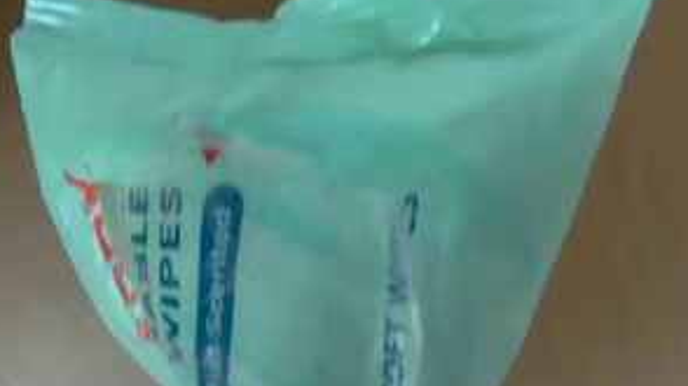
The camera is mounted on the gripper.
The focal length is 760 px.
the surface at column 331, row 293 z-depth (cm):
7.4
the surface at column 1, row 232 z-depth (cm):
18.5
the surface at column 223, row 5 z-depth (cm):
15.8
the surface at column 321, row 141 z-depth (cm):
8.0
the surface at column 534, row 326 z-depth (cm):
14.8
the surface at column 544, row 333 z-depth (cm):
14.8
